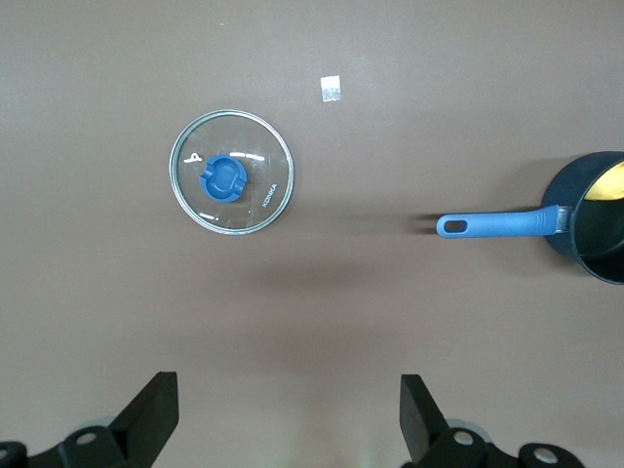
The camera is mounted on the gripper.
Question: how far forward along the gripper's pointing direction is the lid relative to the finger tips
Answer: 33cm

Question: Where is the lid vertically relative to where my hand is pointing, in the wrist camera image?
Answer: Up 13cm

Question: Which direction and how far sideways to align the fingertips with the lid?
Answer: Left 10cm

